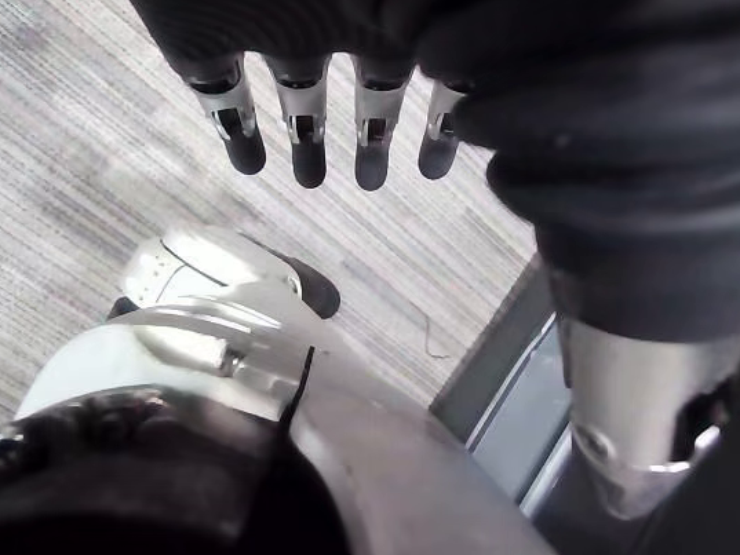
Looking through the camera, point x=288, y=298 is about 10.8 inches away.
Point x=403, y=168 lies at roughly 25.4 inches from the camera.
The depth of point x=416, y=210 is 25.6 inches.
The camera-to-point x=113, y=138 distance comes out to 20.6 inches.
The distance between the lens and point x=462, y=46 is 2.3 inches.
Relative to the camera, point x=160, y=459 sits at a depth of 3.5 inches.
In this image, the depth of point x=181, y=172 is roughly 21.5 inches.
